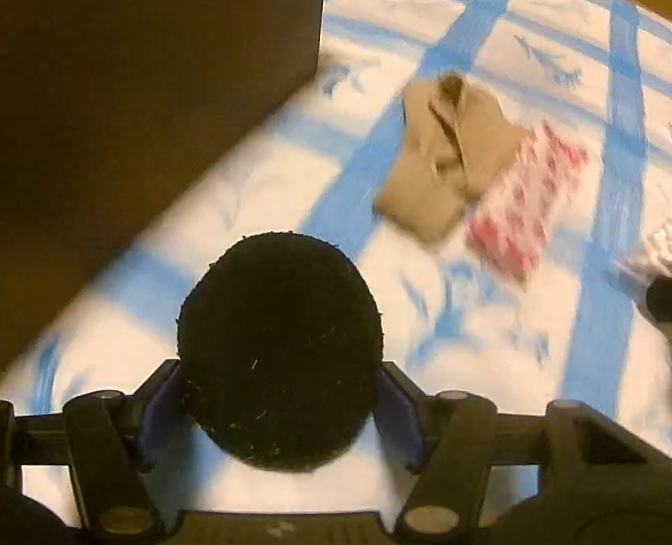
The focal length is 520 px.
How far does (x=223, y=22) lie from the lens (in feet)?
0.58

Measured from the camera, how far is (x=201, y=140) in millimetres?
204

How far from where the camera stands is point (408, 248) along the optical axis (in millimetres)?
209

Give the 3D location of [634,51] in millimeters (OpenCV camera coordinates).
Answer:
(255, -178, 353)

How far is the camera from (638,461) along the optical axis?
0.07 meters

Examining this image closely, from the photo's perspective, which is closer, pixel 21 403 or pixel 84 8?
pixel 84 8

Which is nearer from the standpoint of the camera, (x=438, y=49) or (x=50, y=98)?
(x=50, y=98)

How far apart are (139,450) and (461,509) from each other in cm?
6.6

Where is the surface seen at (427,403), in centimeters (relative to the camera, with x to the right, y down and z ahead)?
(2.1, 2.9, 11.4)

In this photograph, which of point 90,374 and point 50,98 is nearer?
point 50,98

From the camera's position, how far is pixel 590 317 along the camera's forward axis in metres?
0.20

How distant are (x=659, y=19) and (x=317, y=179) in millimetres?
442

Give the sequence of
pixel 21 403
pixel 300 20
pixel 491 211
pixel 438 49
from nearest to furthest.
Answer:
1. pixel 21 403
2. pixel 491 211
3. pixel 300 20
4. pixel 438 49

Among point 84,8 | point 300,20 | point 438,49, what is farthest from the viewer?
point 438,49

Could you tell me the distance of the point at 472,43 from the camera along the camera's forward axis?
31.8 cm

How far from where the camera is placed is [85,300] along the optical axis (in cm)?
17.8

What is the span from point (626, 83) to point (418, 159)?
229 millimetres

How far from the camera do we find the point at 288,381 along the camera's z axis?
137mm

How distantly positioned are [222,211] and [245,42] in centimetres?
7.2

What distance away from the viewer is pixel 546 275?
0.682 ft

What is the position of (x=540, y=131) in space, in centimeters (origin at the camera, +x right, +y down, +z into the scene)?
(10.1, -6.7, 23.5)

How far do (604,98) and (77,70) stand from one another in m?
0.31

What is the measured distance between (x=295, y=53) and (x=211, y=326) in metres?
0.16
